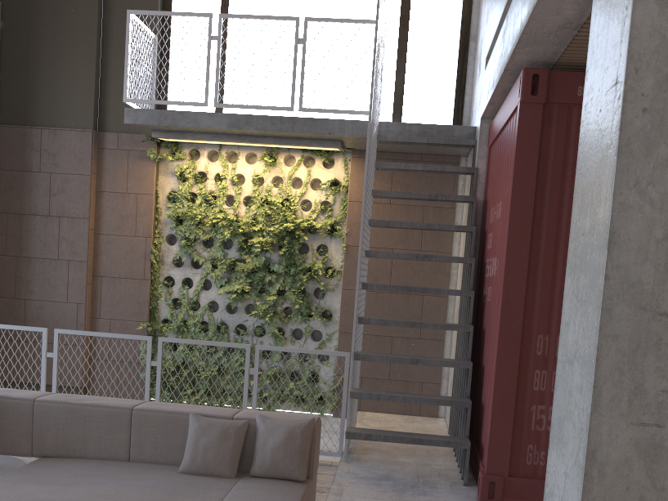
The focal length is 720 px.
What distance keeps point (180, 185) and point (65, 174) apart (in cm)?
132

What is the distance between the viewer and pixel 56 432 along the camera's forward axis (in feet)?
14.1

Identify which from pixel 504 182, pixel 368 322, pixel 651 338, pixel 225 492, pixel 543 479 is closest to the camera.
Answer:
pixel 651 338

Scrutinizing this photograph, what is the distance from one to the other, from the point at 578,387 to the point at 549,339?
2857 millimetres

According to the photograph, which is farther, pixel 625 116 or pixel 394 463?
pixel 394 463

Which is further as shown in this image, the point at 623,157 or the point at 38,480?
the point at 38,480

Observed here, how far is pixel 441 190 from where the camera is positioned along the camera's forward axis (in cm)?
821

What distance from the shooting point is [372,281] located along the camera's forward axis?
8.25m

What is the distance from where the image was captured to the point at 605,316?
217cm

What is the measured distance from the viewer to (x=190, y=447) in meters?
4.07

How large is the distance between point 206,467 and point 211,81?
5736mm

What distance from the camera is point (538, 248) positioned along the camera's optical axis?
202 inches

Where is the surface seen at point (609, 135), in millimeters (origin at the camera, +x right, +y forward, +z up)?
(859, 2289, 355)

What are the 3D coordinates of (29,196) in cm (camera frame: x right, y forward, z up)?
(-359, 859, 62)

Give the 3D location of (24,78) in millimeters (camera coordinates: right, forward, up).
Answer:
(-3598, 8660, 1988)

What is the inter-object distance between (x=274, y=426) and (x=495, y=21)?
418 centimetres

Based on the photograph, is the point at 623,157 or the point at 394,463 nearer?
the point at 623,157

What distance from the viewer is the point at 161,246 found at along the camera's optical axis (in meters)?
8.69

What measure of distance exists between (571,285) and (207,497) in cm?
220

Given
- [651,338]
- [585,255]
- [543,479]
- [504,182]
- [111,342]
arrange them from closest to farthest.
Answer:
1. [651,338]
2. [585,255]
3. [543,479]
4. [504,182]
5. [111,342]

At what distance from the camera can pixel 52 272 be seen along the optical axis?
8.54 m

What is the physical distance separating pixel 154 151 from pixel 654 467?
7290 millimetres

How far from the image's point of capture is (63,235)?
854 cm
